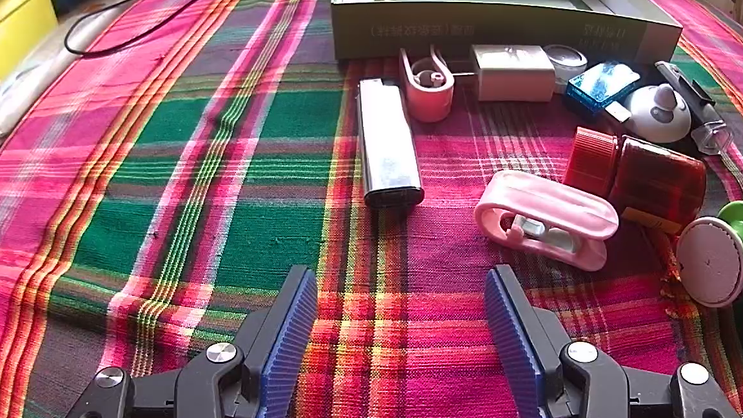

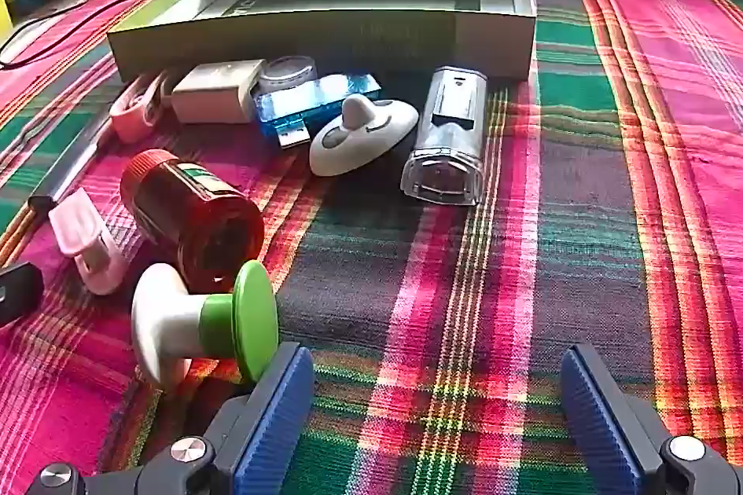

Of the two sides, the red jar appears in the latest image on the left.
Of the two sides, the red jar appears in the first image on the right.
